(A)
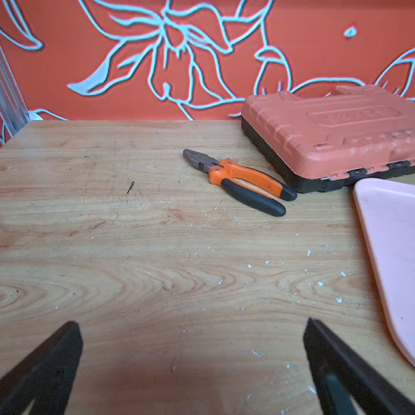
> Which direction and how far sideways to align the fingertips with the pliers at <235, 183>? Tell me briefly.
Maybe 2.2 inches right.
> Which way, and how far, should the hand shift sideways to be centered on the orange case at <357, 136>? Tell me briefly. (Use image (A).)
Should be 8.1 inches right.
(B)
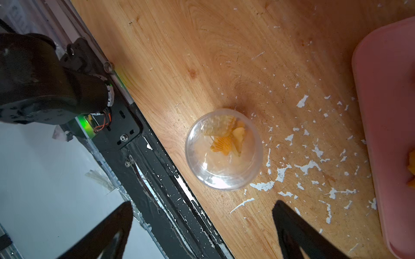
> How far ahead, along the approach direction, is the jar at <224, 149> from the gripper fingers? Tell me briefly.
The jar at <224, 149> is 1.4 inches ahead.
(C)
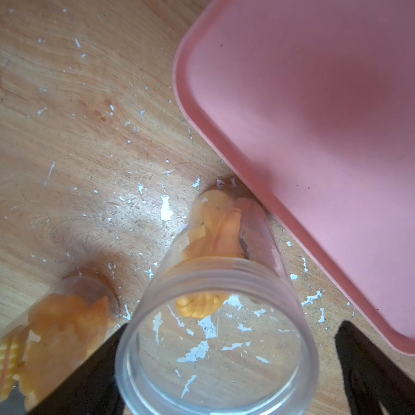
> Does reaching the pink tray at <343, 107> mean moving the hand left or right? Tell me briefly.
Right, that's it.
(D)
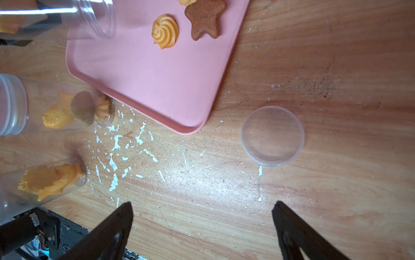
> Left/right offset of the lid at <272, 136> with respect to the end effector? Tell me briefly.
About 3.1 inches right.
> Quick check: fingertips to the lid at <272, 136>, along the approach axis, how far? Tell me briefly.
3.3 inches.
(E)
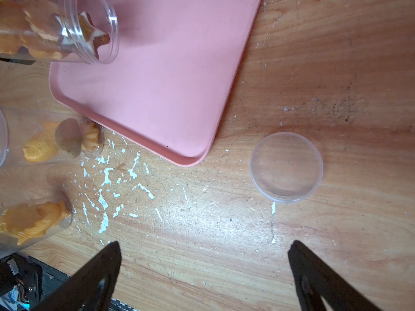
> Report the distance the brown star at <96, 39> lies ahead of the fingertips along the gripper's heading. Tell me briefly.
The brown star at <96, 39> is 6.2 inches ahead.
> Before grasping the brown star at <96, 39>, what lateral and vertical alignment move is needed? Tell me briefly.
Shift 4.7 inches left and 4.2 inches up.
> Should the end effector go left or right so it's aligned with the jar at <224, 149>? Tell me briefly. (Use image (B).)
Should be right.
